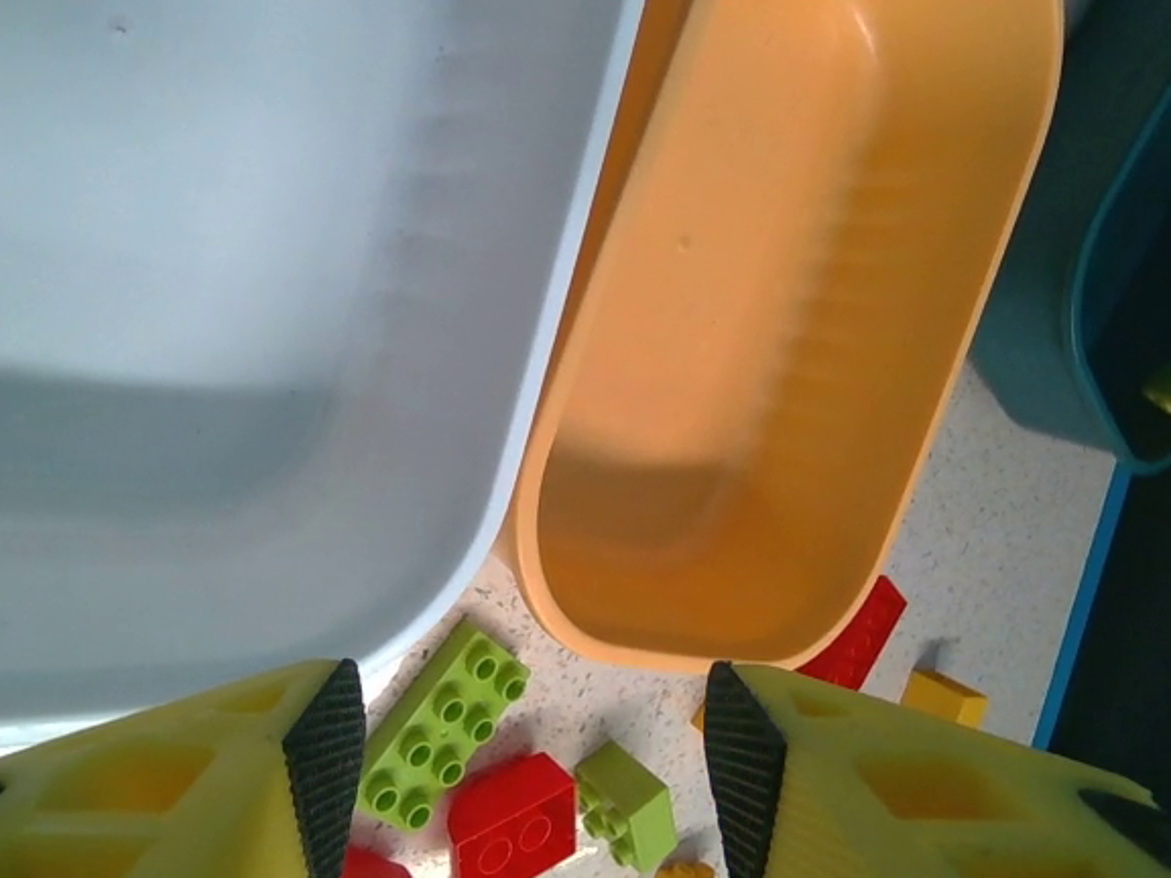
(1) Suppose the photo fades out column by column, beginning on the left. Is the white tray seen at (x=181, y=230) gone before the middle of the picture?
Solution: Yes.
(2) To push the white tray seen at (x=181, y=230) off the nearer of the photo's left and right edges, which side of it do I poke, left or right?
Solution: Right.
